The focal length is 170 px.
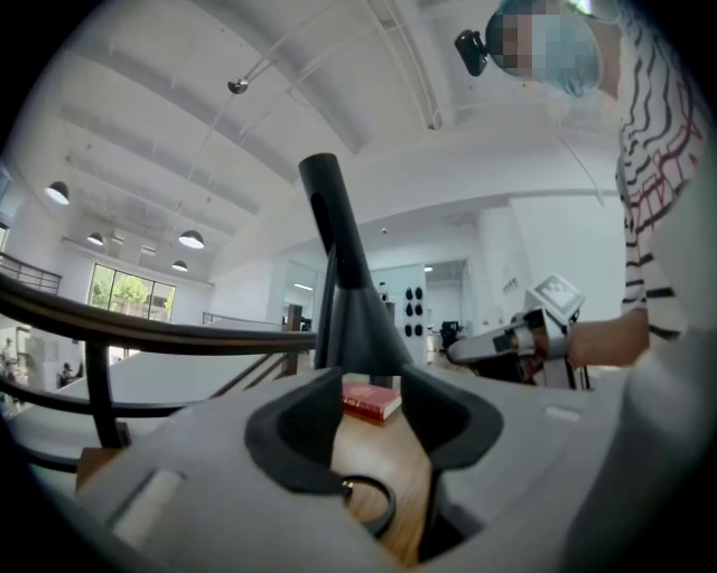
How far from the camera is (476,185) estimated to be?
5.962 ft

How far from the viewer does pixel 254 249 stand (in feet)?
12.62

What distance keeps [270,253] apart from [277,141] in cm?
241.3

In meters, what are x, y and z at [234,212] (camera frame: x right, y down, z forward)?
(-3.875, -2.150, 4.101)

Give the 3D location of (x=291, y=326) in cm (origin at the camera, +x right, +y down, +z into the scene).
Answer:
(-107.1, 62.6, 233.9)

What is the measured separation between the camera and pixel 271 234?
3.63m

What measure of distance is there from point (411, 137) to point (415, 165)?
37.09 inches

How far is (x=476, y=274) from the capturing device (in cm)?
376.2

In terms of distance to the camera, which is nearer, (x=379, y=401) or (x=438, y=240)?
(x=379, y=401)

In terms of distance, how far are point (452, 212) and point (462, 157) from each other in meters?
0.95

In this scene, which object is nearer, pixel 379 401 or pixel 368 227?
pixel 379 401

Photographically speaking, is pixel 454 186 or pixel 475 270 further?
pixel 475 270

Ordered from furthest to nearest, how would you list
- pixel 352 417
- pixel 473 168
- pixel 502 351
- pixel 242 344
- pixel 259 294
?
pixel 259 294
pixel 473 168
pixel 352 417
pixel 242 344
pixel 502 351

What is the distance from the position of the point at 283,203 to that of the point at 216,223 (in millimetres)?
2832

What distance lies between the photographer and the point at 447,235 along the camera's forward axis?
4305 millimetres

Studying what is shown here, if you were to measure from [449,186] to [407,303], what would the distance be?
3249mm

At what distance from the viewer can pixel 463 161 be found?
6.469 feet

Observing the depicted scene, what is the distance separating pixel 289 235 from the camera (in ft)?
10.71

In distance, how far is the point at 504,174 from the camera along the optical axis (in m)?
1.66

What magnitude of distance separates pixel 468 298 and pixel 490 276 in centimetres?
107.3

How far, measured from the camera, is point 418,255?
452.7cm

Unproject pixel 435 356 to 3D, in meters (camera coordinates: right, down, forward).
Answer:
(2.007, 2.071, 4.394)

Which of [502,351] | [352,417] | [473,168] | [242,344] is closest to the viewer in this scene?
[502,351]
